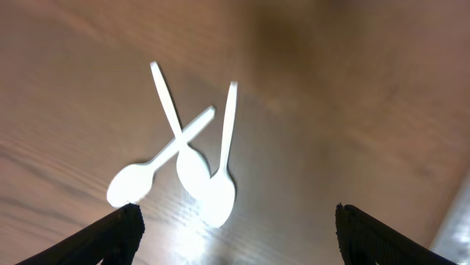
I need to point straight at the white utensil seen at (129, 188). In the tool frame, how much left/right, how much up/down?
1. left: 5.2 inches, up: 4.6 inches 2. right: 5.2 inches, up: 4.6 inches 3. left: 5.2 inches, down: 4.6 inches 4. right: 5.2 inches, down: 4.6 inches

3

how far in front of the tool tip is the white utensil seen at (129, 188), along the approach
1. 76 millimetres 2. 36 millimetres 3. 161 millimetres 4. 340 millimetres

3

